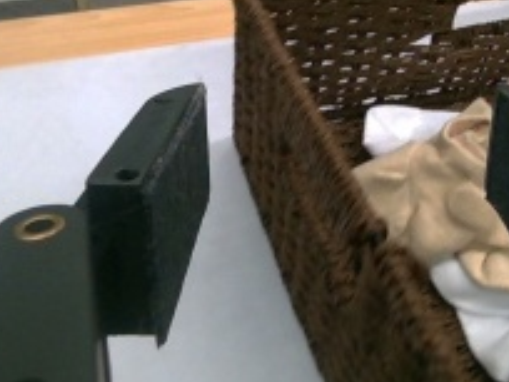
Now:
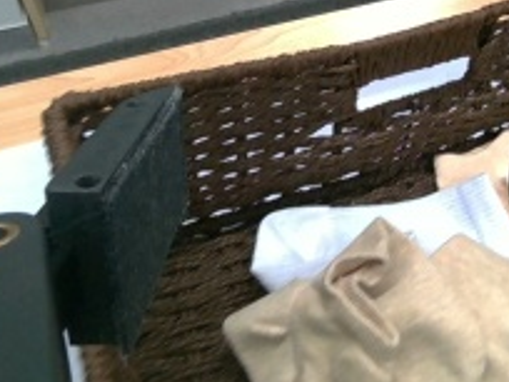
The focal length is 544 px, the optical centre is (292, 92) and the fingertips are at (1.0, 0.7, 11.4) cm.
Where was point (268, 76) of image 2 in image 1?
out of view
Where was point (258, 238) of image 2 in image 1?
[365, 122]
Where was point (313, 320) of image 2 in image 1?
[430, 166]
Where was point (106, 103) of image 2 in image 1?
out of view
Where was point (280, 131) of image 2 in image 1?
[391, 34]
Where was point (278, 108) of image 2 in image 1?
[393, 13]
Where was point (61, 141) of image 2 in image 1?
out of view
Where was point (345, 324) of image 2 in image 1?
[460, 167]
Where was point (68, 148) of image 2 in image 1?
[259, 4]
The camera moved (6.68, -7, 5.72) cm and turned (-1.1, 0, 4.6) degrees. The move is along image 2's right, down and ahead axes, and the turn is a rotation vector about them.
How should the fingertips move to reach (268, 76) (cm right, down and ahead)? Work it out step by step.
Same point in image 1: out of view, so can't triangulate
Estimated depth ≈ 26.6 cm
Right of the camera = (x - centre x) * depth / focal length = (268 - 292) * 26.6 / 544 = -1.2 cm
Down from the camera = (y - centre y) * depth / focal length = (76 - 92) * 26.6 / 544 = -0.8 cm
From the fingertips = (right, down, depth) - fingertips = (-1.2, -0.8, 26.6) - (1.0, 0.7, 11.4) = (-2.2, -1.5, 15.2) cm
Between the fingers? no
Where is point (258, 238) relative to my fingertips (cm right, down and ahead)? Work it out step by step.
Same point in image 1: (365, 122)
Lens distortion: small
Without the rotation = (365, 122) rotated by (1.1, 0, -4.6) degrees = (367, 106)
Disparity in y = 106 - 238 = -132 px
Pixels from centre = 106 - 92 = 14 px
Depth = (focal length * move down - pixels from centre * move ahead) / disparity = (544 * (-7) - 14 * 5.72) / (-132) = (-3808 - 80.08) / (-132) = -3888.08 / (-132) = 29.5 cm
Right of the camera = (x - centre x) * depth / focal length = (258 - 292) * 29.5 / 544 = -1.8 cm
Down from the camera = (y - centre y) * depth / focal length = (238 - 92) * 29.5 / 544 = 7.9 cm
From the fingertips = (right, down, depth) - fingertips = (-1.8, 7.9, 29.5) - (1.0, 0.7, 11.4) = (-2.8, 7.2, 18.1) cm
Between the fingers? no
